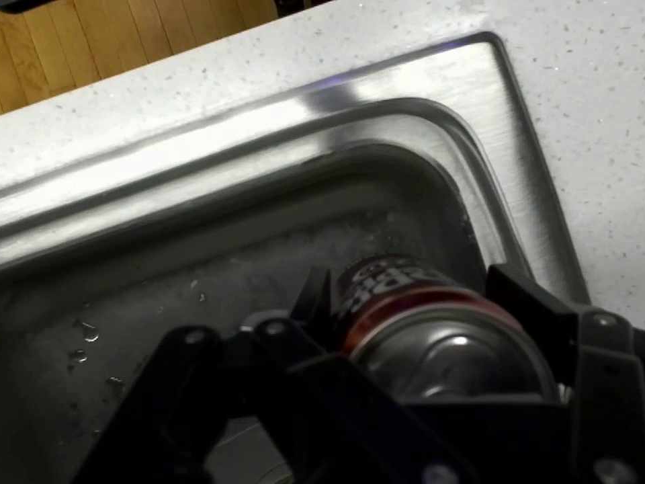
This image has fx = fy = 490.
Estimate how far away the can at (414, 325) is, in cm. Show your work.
Actual span ≈ 4.5 cm
Opposite edges: (340, 325), (521, 327)
Span in pixels = √((521 - 340)² + (327 - 325)²) = 181 px
Distance = focal length × actual span / span in pixels = 490 × 4.5 / 181 = 12.2 cm
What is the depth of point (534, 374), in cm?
11.8
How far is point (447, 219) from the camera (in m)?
0.292
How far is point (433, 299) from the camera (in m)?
0.121
